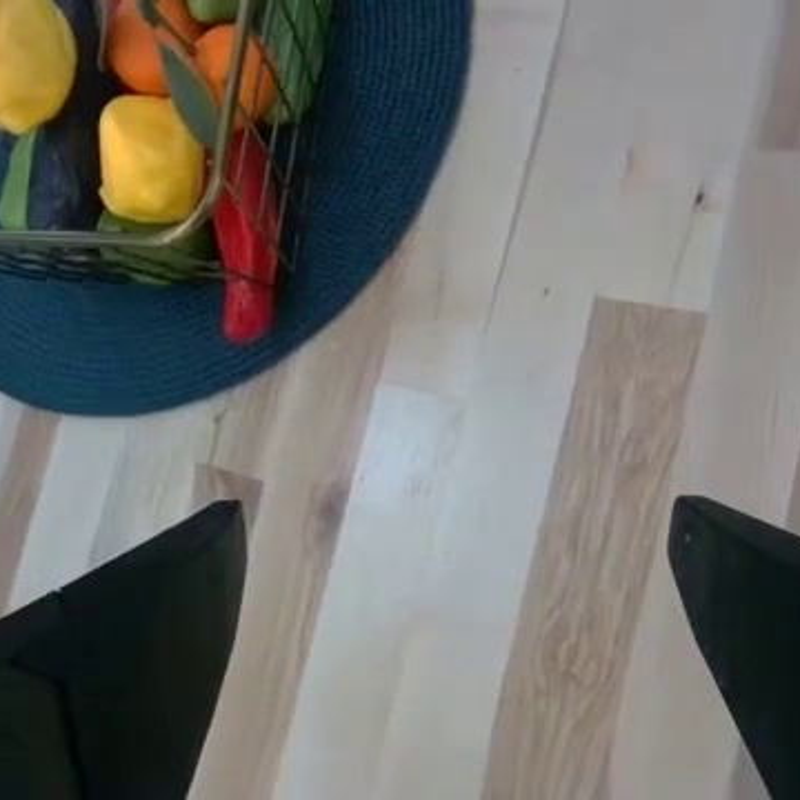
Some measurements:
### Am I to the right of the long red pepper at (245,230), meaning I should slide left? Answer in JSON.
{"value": true}

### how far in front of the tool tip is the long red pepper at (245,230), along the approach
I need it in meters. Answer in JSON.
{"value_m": 0.239}

